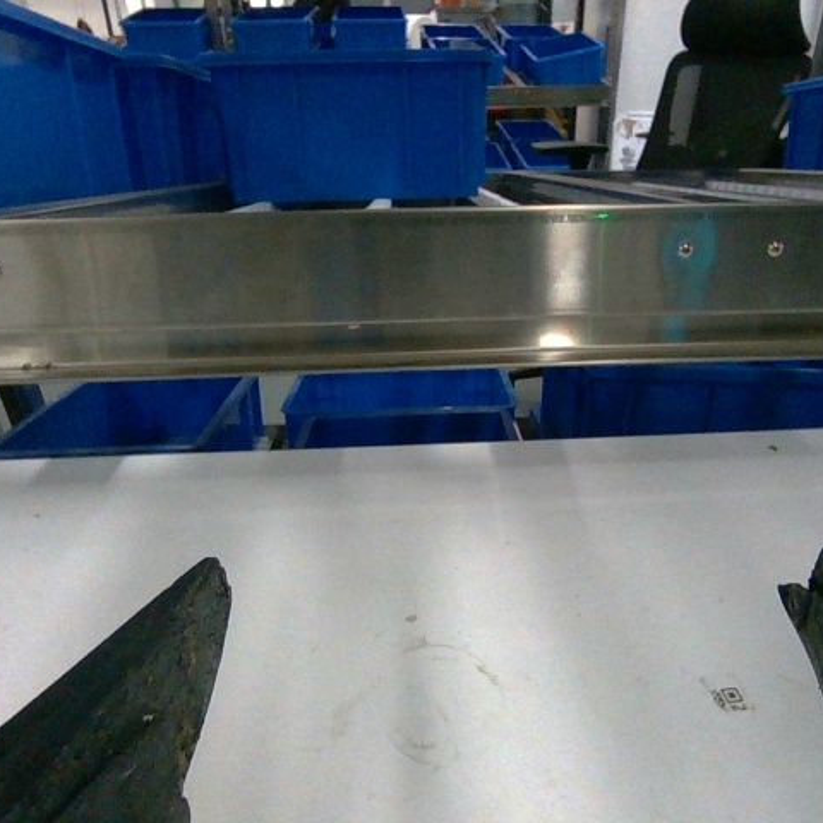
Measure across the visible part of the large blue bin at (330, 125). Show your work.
Physical size ≈ 31.1 cm
Opposite edges: (225, 128), (484, 121)
Apparent size = √((484 - 225)² + (128 - 121)²) = 259 px
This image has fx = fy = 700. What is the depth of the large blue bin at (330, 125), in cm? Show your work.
Distance = focal length · physical size / apparent size = 700 · 31.1 / 259 = 84.1 cm
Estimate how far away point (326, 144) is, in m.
0.843
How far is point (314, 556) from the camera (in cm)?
41.2
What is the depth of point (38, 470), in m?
0.491
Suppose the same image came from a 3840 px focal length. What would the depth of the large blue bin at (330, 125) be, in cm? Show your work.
Distance = focal length · physical size / apparent size = 3840 · 31.1 / 259 = 461.1 cm
